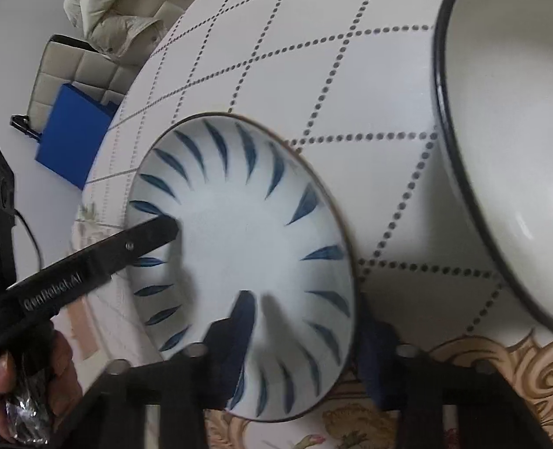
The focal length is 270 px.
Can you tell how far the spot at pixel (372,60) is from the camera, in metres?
0.104 m from the camera.
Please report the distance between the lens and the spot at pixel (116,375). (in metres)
It's 0.061 m away.
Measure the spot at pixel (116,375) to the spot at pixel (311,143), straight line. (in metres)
0.122 m or so.
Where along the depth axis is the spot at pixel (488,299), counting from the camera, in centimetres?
Looks like 8.4 cm.
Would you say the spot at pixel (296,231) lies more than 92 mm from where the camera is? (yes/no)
yes
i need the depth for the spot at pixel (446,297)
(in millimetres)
Roughly 94 mm from the viewpoint.
